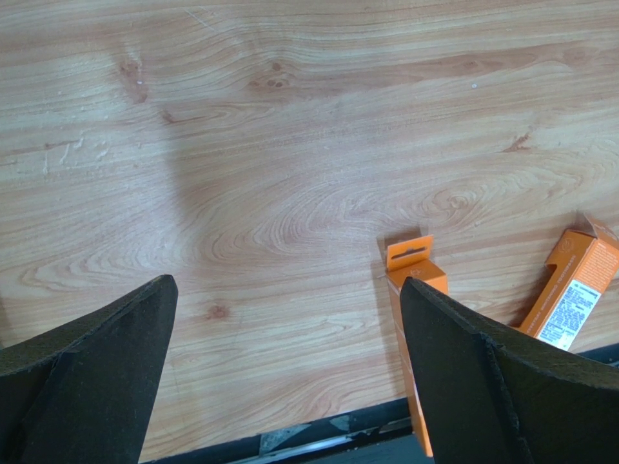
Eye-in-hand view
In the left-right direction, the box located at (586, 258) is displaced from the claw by 22.8 centimeters right.
